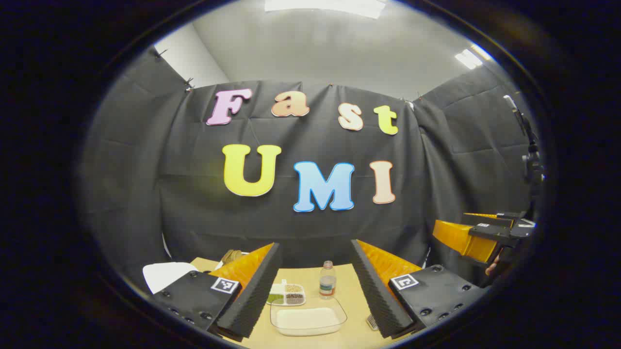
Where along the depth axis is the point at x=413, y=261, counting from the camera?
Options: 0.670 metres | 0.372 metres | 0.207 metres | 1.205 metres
0.670 metres
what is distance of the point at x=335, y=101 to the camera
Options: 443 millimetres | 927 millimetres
927 millimetres
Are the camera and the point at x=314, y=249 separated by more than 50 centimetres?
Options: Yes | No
Yes
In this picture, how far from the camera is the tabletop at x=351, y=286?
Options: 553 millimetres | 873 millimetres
553 millimetres
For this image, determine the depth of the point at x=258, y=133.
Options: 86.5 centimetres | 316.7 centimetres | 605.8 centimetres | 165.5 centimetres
86.5 centimetres
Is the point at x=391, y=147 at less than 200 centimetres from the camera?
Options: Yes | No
Yes
